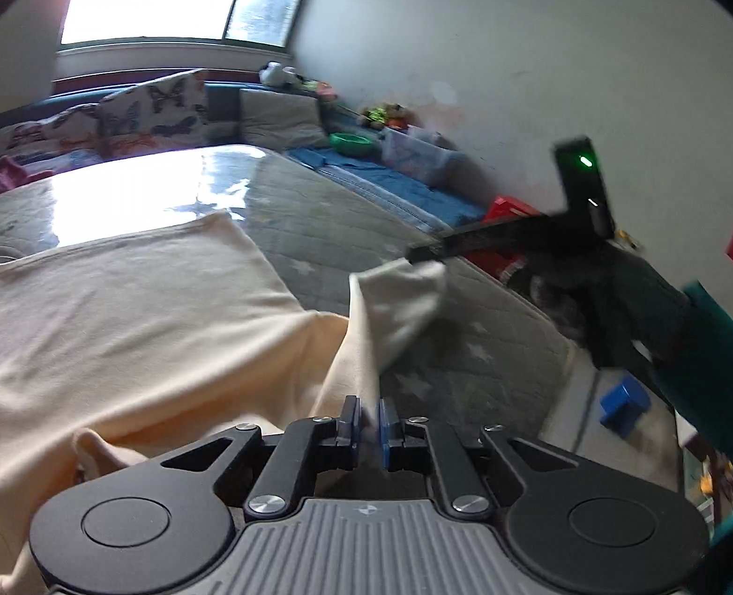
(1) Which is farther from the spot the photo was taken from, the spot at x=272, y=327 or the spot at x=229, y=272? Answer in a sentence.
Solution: I think the spot at x=229, y=272.
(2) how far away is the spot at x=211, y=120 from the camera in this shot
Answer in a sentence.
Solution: It's about 1.68 metres away.
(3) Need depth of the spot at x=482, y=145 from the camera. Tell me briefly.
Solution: Roughly 1.84 metres.
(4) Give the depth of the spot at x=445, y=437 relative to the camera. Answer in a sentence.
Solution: Its depth is about 0.09 metres.
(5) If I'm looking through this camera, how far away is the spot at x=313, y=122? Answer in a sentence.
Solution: It's about 2.09 metres away.
